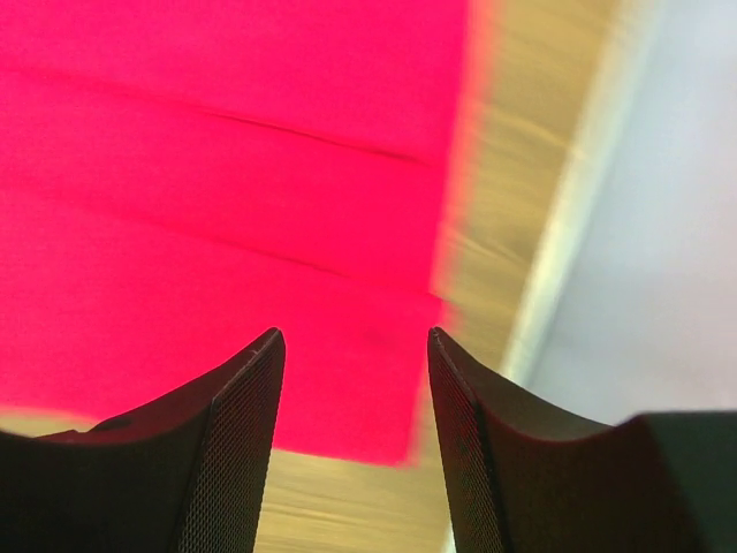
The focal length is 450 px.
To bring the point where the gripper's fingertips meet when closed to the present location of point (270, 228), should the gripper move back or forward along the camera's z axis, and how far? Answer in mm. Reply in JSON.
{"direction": "forward", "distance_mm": 66}

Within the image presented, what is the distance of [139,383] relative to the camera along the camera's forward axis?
0.215 m

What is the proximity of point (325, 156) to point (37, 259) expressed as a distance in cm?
13.8

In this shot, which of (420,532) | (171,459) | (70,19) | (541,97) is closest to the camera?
(171,459)

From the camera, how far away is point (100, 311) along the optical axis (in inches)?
8.17

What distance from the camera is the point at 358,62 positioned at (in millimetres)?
212

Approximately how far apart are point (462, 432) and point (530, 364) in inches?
6.78

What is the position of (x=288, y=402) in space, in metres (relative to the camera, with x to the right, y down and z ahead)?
(-0.042, 0.063, 0.229)

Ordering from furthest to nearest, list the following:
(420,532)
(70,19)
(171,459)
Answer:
(420,532), (70,19), (171,459)

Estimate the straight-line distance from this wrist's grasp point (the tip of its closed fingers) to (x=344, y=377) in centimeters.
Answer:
9.0

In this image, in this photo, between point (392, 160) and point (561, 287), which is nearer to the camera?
point (392, 160)

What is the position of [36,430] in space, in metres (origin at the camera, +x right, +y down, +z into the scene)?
(-0.159, 0.072, 0.212)

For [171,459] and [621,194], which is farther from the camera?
[621,194]

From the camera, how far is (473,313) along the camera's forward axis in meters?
0.241

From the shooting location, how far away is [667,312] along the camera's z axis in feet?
0.729

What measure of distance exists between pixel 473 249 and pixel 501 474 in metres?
0.178

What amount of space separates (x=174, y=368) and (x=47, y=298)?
6.4 cm

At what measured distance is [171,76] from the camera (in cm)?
19.8

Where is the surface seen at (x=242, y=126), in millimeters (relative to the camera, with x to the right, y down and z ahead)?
(-59, -70, 207)

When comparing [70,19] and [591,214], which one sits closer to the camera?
[70,19]

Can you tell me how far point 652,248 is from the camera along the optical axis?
0.743 ft

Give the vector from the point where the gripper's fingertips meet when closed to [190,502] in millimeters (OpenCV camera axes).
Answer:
(-24, 17, -75)

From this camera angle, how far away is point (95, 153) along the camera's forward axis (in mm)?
198

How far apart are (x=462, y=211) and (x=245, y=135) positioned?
0.112 m

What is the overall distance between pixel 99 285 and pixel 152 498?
17.5 centimetres

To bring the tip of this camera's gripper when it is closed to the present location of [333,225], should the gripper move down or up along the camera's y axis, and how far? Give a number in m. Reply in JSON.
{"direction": "up", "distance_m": 0.046}

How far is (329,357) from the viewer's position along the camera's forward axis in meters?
0.230
